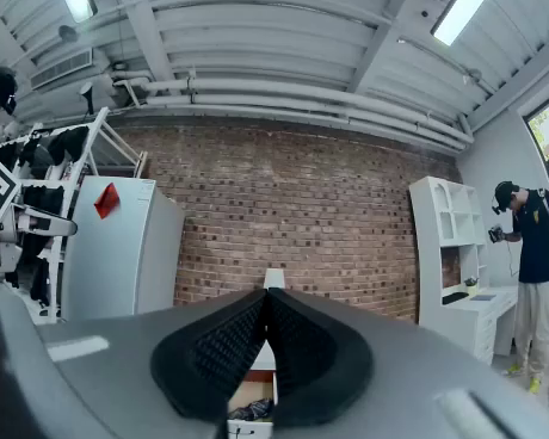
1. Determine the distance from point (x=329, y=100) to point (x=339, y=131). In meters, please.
0.356 meters
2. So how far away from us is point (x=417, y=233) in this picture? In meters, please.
1.495 meters
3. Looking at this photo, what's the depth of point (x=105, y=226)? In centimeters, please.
70.6 centimeters
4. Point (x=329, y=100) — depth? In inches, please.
57.3 inches
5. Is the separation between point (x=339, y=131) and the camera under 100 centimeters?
no
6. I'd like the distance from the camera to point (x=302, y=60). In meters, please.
1.280 meters
